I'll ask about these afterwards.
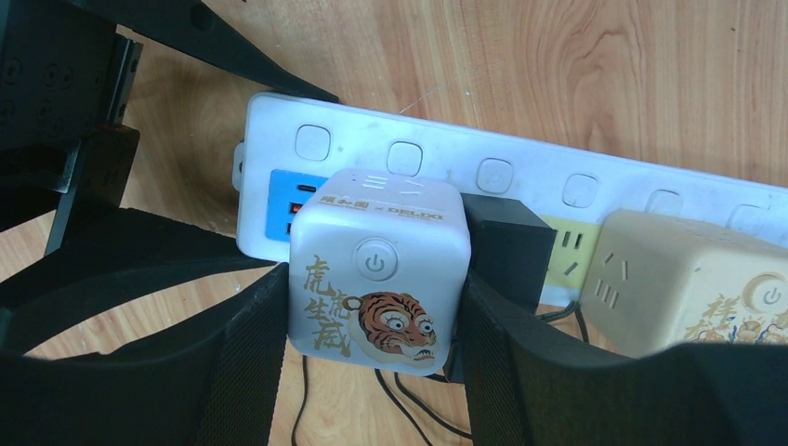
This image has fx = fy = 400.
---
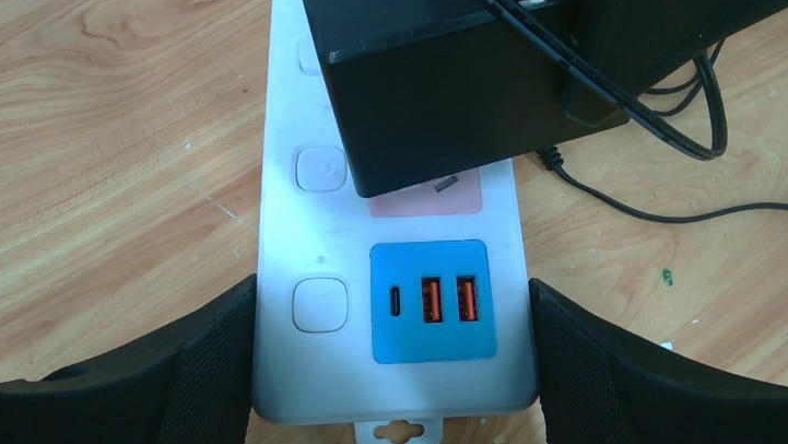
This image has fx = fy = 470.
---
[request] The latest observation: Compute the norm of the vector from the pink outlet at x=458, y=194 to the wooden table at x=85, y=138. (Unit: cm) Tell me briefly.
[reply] Around 14.5cm, point to point.
